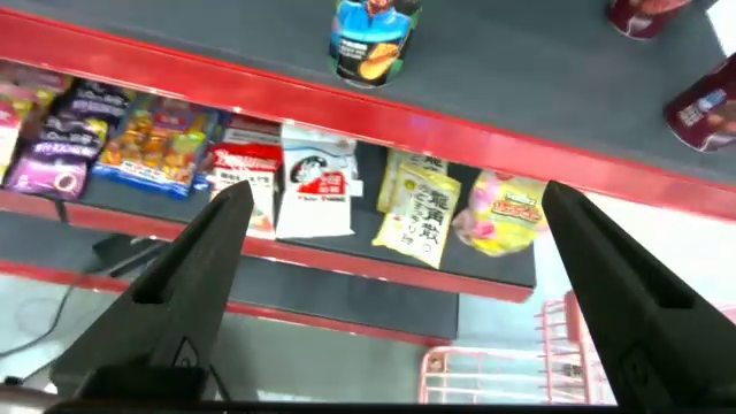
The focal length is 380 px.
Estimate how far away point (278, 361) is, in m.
1.076
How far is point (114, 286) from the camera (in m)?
1.002
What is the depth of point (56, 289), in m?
1.017
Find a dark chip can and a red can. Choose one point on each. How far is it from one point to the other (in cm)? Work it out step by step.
Dark chip can: pixel (374, 23), depth ≈ 26.5 cm
Red can: pixel (639, 17), depth ≈ 42.5 cm
Gap across the image ≈ 31.2 cm
Depth gap = 42.5 - 26.5 = 16.0 cm
Total distance = √(gap across the image² + depth gap²) = √(31.2² + 16.0²) = 35.1 cm
